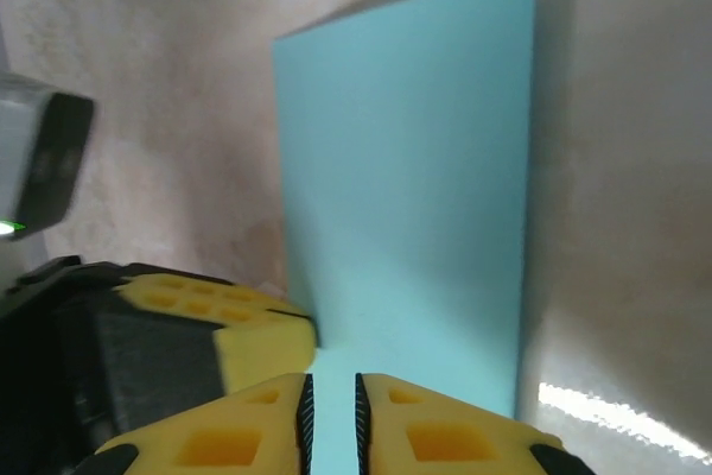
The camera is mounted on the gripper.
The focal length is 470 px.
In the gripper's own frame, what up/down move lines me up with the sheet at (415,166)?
The TCP, moving up or down in the end effector's frame to center on the sheet at (415,166), needs to go 0.032m up.
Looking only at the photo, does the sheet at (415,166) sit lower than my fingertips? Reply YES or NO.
NO.
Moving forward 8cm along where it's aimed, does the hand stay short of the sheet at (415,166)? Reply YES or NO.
NO.
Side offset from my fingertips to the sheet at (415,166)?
0.021m to the right to line up with the sheet at (415,166).
